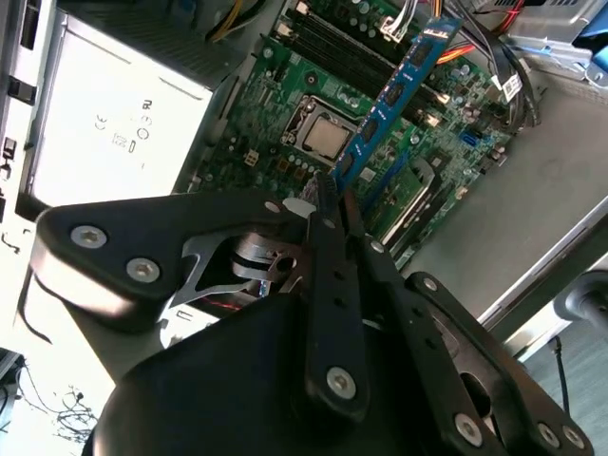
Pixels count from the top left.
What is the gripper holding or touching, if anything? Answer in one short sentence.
The gripper is holding a blue memory module with black chips.
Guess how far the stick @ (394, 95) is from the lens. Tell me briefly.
Depth: 15.8 centimetres.
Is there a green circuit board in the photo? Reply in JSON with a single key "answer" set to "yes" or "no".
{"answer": "yes"}
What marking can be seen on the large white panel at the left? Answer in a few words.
Small printed symbols, including a CE mark
